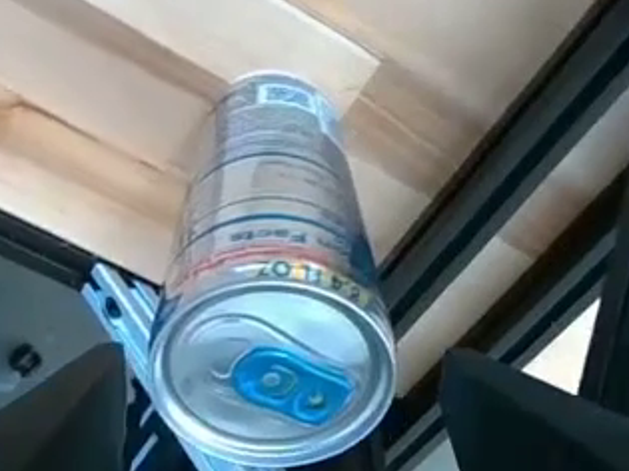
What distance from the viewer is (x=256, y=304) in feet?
0.427

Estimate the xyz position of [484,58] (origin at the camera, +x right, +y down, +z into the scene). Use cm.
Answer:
(5.8, -6.1, 23.6)

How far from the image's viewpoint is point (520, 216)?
0.835 feet

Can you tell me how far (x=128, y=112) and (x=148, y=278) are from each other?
0.075m

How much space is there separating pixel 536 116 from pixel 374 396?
13.4cm

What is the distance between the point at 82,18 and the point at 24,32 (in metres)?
0.022

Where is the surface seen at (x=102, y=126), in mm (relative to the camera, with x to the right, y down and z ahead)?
(-80, -41, 239)

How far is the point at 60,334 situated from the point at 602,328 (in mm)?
1212

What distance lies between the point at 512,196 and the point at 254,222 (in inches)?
5.12

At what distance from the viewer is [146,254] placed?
0.270 metres

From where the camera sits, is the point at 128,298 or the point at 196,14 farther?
the point at 128,298

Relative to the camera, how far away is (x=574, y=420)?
81 millimetres

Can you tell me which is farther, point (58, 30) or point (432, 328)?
point (432, 328)

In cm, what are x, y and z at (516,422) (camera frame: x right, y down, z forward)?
(2.6, 2.4, 8.6)

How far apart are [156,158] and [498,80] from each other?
0.128m

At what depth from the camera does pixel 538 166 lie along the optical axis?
0.785ft

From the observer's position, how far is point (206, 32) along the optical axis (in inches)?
8.84

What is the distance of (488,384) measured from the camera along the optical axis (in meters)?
0.093

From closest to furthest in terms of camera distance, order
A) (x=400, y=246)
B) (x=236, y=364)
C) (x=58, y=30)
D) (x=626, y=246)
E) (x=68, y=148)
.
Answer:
(x=236, y=364)
(x=626, y=246)
(x=58, y=30)
(x=68, y=148)
(x=400, y=246)

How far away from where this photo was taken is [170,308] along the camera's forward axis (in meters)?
0.134

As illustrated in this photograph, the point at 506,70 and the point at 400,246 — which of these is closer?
the point at 506,70

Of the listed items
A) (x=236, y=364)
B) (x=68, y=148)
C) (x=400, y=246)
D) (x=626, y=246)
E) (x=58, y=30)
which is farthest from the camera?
(x=400, y=246)

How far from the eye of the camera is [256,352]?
0.433ft
